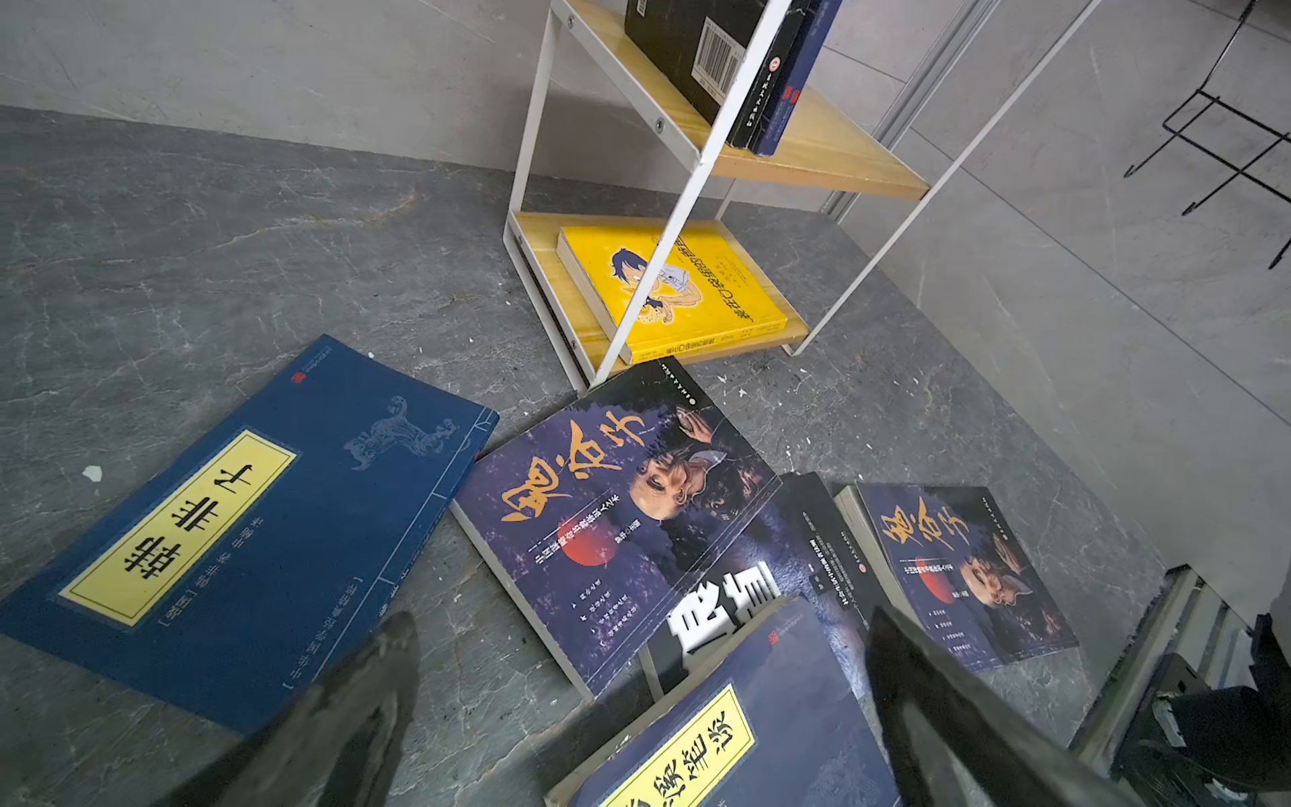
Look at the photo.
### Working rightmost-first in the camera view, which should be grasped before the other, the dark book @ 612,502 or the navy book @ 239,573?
the dark book

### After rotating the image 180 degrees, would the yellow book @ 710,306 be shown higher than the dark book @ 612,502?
no

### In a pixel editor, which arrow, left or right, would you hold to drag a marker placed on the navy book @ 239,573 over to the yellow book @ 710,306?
right

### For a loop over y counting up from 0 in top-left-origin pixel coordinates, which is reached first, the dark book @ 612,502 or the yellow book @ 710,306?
the yellow book

